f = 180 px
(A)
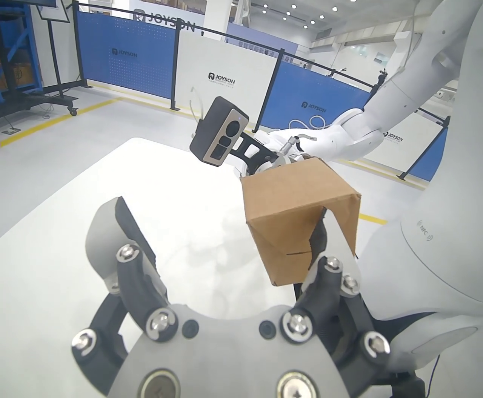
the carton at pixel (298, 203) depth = 0.14m.
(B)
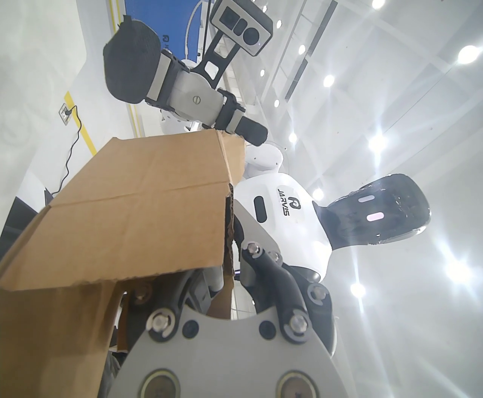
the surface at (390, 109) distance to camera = 3.16m.
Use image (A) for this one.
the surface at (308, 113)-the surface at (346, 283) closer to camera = The surface at (346, 283).
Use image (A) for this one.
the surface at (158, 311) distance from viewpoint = 0.06m.
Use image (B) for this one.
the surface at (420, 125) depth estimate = 2.79m.
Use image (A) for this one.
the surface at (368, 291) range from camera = 0.39m.
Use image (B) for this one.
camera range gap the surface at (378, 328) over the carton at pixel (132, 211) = 3.10m.
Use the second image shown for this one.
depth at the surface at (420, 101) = 2.73m.
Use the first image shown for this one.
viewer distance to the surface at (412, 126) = 2.73m.
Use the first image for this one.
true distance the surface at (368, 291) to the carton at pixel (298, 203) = 0.42m.
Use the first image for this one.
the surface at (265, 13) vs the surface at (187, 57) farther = The surface at (265, 13).
